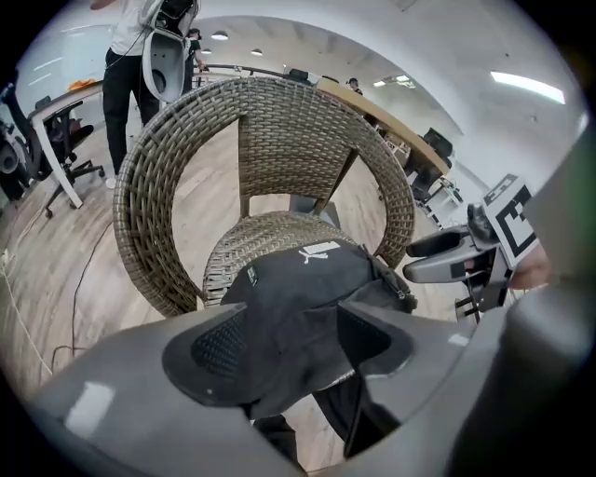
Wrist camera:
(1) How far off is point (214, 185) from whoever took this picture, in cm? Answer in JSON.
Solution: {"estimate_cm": 86.9}
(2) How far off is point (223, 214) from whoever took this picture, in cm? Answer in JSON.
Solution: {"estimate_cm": 76.6}
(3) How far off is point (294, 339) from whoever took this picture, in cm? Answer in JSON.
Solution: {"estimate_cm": 14.5}
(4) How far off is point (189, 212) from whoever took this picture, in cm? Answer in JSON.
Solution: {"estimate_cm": 69.1}
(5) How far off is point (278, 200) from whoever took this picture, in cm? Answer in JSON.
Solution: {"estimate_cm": 98.7}
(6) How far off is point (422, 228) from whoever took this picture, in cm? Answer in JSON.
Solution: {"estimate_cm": 181.6}
